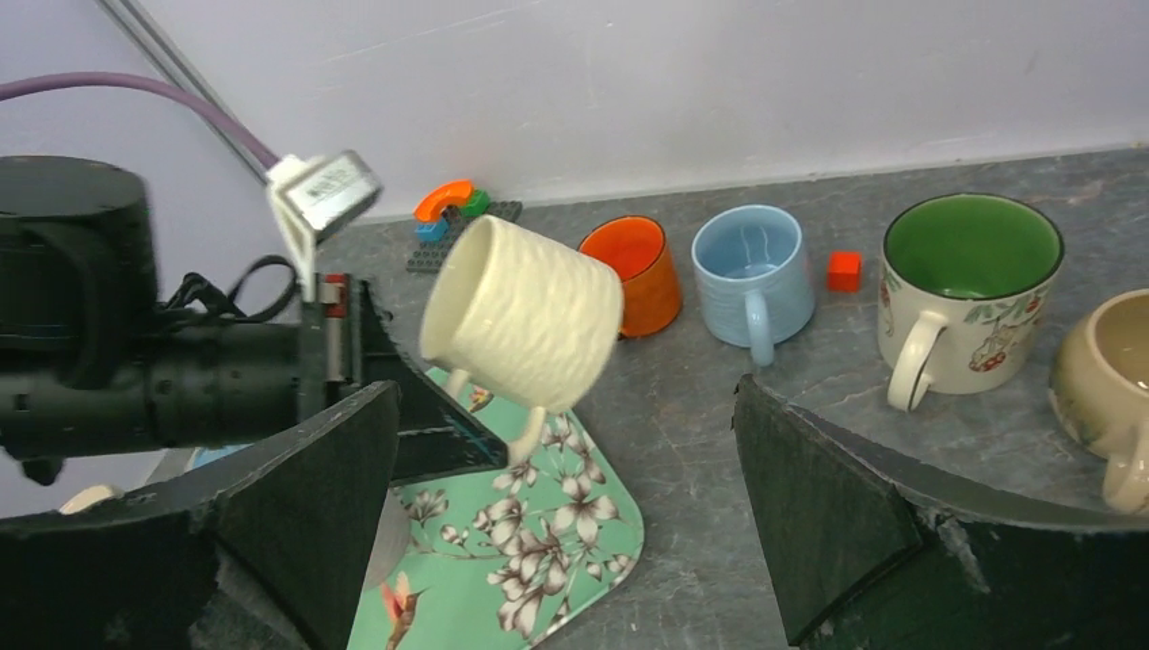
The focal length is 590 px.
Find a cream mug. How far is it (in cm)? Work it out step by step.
Location: (525, 305)
Edge pixels: (427, 304), (595, 381)
Size in pixels = √((595 − 427)² + (381 − 304)²) = 185 px
Real size ≈ 10.3 cm
Depth = focal length × real size ÷ size in pixels = 590 × 10.3 ÷ 185 = 32.8 cm
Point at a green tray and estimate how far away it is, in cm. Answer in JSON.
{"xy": [529, 534], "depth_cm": 48.0}
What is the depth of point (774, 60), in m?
0.580
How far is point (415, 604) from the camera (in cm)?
47.6
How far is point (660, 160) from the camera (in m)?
0.709
